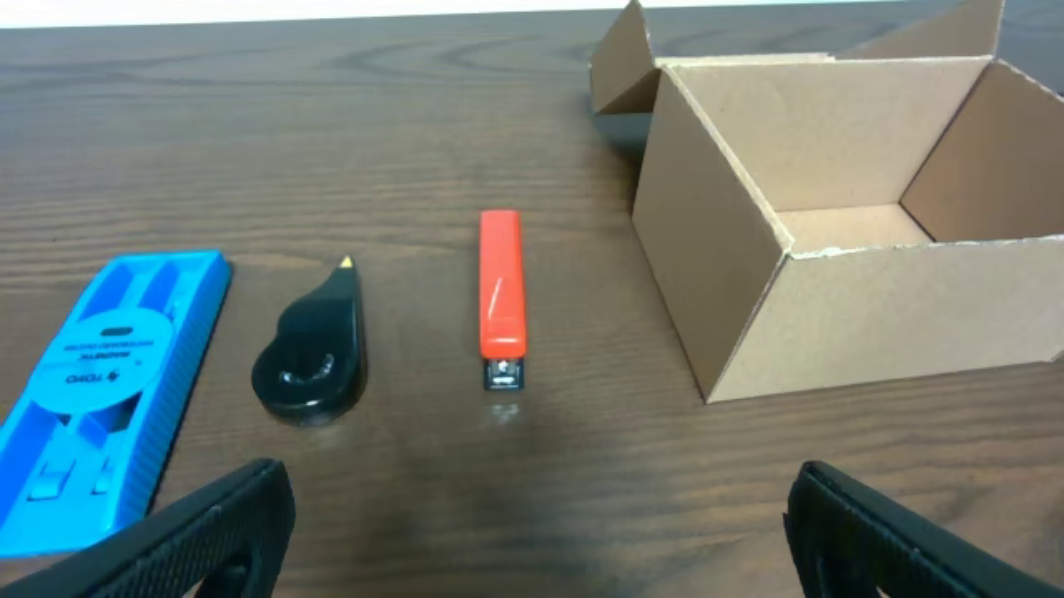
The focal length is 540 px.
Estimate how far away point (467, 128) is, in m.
0.40
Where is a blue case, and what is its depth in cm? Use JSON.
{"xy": [100, 391], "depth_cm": 21.4}
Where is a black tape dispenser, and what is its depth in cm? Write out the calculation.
Position in the image: (313, 346)
Opposite edges: (273, 340), (363, 340)
Apparent span = 363 - 273 = 90 px
Actual span ~ 3.9 cm
Distance from the camera = focal length * actual span / apparent span = 540 * 3.9 / 90 = 23.4 cm
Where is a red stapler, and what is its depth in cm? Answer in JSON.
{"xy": [501, 299], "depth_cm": 23.7}
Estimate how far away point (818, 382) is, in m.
0.26
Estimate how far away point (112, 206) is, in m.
0.33
